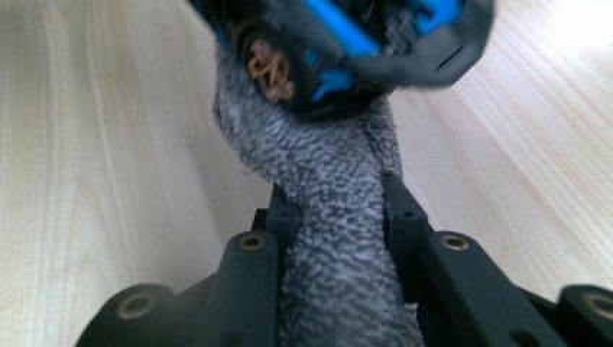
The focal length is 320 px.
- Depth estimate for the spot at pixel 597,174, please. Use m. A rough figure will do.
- 0.17 m
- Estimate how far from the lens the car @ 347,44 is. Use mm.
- 71 mm
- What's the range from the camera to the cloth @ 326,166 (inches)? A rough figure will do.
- 3 in
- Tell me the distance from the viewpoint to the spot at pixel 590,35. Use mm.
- 234 mm
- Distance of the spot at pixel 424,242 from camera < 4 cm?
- no
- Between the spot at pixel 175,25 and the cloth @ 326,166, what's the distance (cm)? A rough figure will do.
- 20 cm
